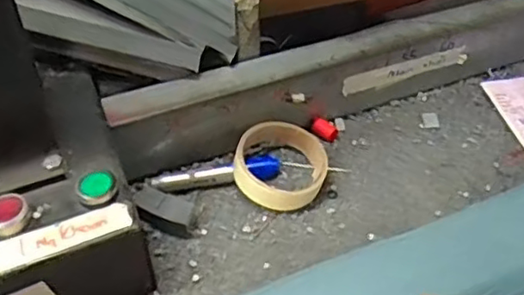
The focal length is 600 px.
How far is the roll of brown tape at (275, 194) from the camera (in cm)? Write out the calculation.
Edge pixels: (232, 166), (329, 167)
Real size ≈ 8.9 cm
Size in the image = √((329 − 232)² + (167 − 166)²) = 97 px
Depth = focal length × real size ÷ size in the image = 600 × 8.9 ÷ 97 = 55.1 cm
